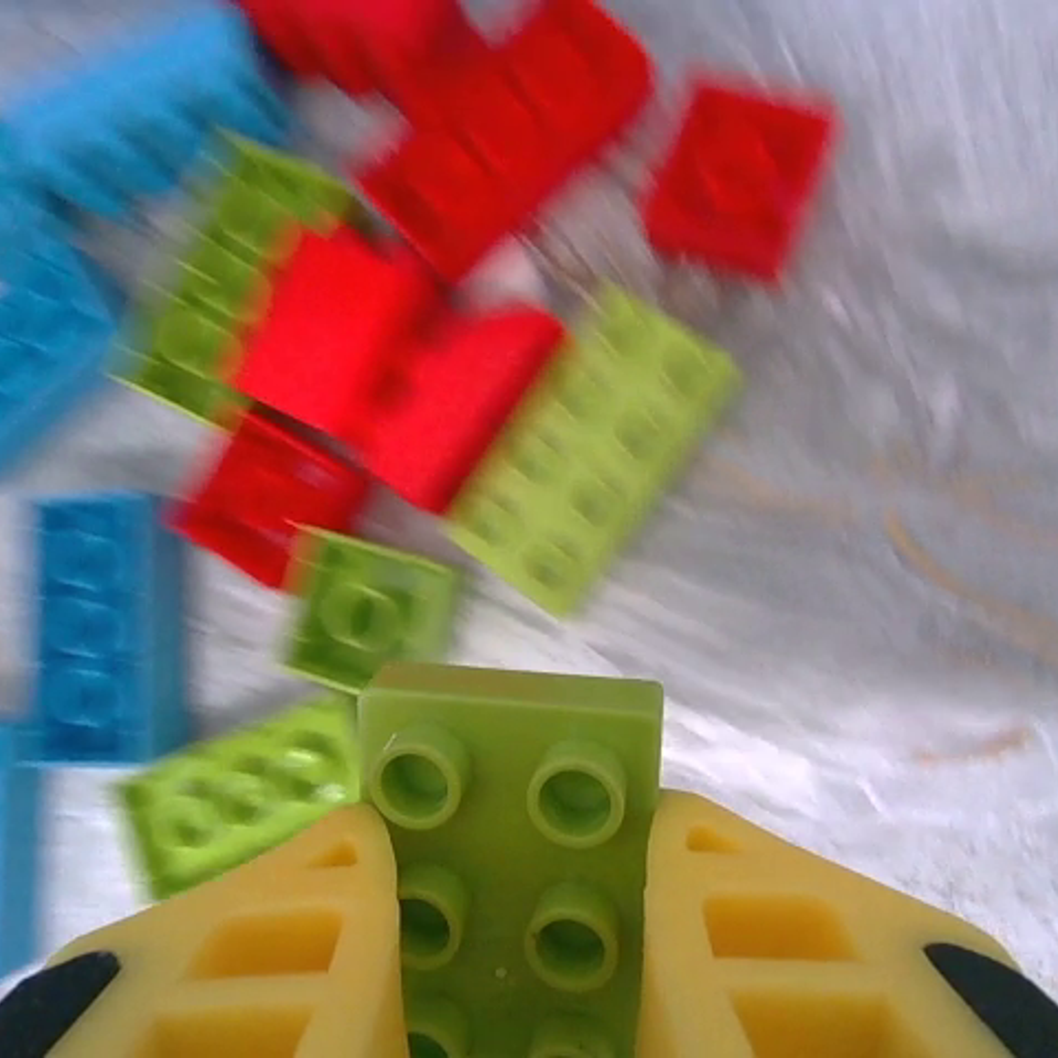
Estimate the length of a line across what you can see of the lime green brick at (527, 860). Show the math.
Actual span ≈ 2.2 cm
Endpoints: (397, 860), (644, 860)
Span in the image = 644 - 397 = 247 px
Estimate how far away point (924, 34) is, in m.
0.188
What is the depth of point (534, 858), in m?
0.088
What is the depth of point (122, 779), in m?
0.207
